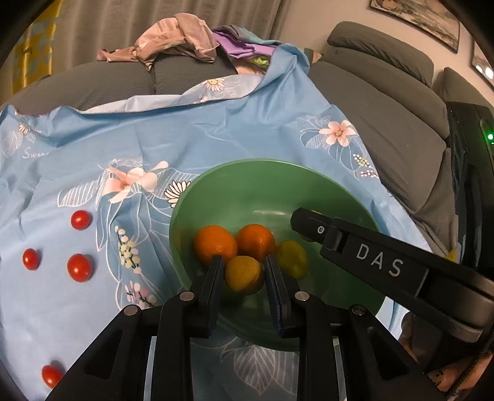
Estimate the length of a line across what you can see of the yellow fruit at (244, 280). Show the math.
Actual size ≈ 2.6 cm
Edge pixels: (244, 255), (244, 295)
Apparent size = 295 - 255 = 40 px
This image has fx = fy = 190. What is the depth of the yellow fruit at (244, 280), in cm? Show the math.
Distance from the camera = focal length * actual size / apparent size = 190 * 2.6 / 40 = 12.3 cm
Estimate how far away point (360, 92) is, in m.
0.53
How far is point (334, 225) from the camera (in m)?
0.07
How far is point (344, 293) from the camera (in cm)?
17.0
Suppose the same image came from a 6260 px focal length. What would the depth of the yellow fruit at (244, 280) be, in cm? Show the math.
Distance from the camera = focal length * actual size / apparent size = 6260 * 2.6 / 40 = 406.9 cm
